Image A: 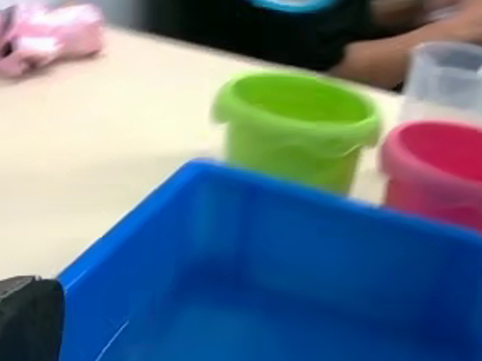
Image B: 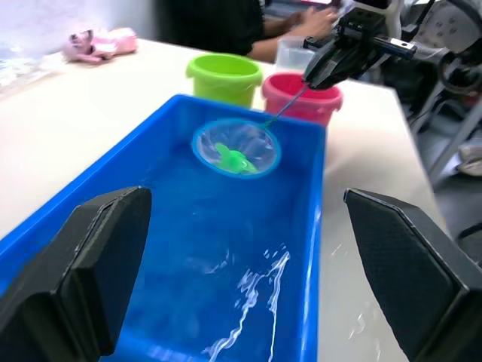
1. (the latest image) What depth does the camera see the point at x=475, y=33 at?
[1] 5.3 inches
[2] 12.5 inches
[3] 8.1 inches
[2] 12.5 inches
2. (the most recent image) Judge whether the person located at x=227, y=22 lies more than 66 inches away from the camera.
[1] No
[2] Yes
[1] No
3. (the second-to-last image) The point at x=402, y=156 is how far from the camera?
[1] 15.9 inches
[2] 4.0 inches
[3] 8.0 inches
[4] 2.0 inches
[1] 15.9 inches
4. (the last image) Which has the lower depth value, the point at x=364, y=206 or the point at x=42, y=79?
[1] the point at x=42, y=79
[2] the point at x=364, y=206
[2] the point at x=364, y=206
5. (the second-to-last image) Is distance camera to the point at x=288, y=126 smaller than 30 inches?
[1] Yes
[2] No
[1] Yes
